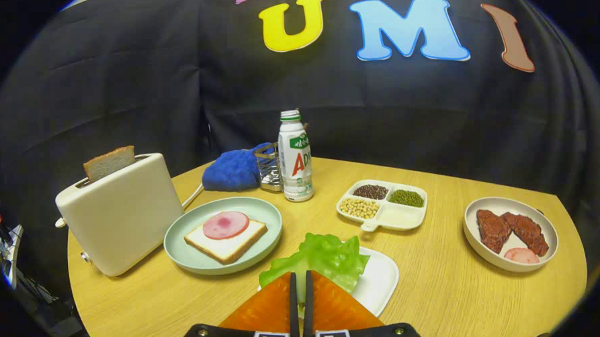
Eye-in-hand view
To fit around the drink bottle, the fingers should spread 6.8 cm.
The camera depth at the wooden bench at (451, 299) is 19.0 cm.
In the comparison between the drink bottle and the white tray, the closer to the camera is the white tray.
